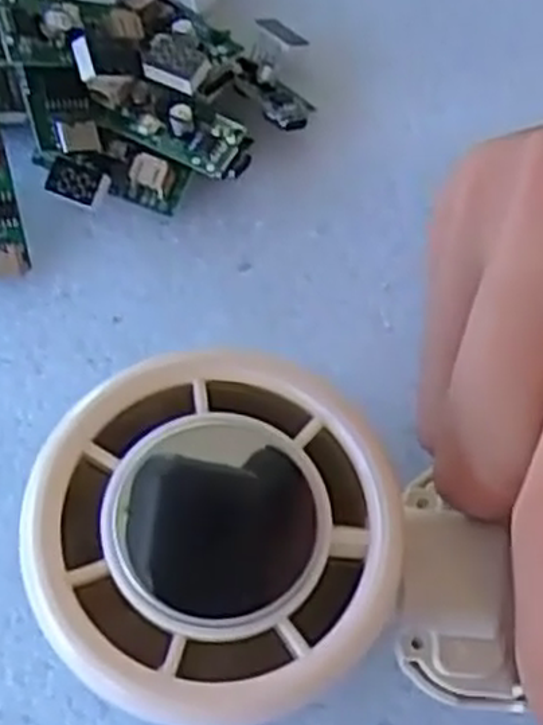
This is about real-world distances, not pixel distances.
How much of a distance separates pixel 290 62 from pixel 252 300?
61 mm

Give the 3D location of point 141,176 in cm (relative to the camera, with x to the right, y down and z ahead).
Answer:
(-2.9, -4.1, 22.1)

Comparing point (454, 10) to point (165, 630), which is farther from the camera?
point (454, 10)

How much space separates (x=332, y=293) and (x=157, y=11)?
80mm

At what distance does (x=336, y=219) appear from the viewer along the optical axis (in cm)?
22.1

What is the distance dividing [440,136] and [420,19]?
0.113 ft

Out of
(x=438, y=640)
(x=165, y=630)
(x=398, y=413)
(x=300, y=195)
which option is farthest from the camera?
(x=300, y=195)

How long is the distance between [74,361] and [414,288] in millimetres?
75

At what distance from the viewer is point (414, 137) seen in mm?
229

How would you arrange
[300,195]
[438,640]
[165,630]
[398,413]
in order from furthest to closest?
[300,195] → [398,413] → [438,640] → [165,630]

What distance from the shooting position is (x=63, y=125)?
217 millimetres

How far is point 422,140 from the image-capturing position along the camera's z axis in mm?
228

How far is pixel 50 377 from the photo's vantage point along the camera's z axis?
0.689 ft

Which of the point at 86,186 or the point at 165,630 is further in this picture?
the point at 86,186

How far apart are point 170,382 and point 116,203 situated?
0.089 metres

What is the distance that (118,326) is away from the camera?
0.214 metres

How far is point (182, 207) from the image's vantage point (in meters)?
0.223

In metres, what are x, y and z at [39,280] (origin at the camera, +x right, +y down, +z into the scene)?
(-0.051, -0.018, 0.220)

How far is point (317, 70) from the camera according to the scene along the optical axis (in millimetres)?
236

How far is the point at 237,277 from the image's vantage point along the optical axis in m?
0.217

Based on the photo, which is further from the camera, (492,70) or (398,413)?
(492,70)

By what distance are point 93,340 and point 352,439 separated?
84 mm

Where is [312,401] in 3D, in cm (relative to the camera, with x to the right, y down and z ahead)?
(0.6, 0.6, 14.9)
